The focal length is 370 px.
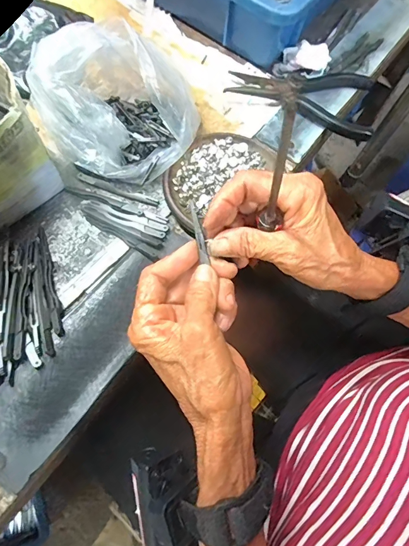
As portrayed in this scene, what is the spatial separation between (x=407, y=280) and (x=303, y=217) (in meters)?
0.09

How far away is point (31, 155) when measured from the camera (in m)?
0.28

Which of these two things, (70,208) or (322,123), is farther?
(322,123)

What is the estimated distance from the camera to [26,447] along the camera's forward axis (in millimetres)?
249

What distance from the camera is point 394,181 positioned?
4.026ft

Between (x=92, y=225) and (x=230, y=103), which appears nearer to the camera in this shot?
(x=92, y=225)

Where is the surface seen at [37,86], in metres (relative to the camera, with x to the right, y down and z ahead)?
(-0.133, -0.148, 0.297)

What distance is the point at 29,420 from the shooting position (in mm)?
256

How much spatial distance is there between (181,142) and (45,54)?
126mm

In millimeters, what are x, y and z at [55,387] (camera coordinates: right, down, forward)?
(-105, 81, 265)

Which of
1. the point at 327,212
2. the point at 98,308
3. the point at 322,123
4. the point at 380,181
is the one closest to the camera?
the point at 327,212

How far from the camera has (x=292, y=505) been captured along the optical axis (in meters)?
0.28

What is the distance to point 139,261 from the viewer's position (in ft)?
1.01

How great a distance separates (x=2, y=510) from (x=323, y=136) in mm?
428

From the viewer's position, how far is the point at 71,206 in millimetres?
335

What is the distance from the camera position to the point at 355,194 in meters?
1.10

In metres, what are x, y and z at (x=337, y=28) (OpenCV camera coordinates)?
(0.161, -0.296, 0.453)

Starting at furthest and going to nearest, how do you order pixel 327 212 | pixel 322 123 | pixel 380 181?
1. pixel 380 181
2. pixel 322 123
3. pixel 327 212

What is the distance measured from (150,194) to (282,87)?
18.0 cm

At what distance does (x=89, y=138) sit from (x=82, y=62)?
0.184ft

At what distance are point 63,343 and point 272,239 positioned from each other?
0.17 m

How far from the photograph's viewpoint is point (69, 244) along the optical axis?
12.67 inches

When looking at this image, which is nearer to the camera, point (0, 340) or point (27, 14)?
point (0, 340)
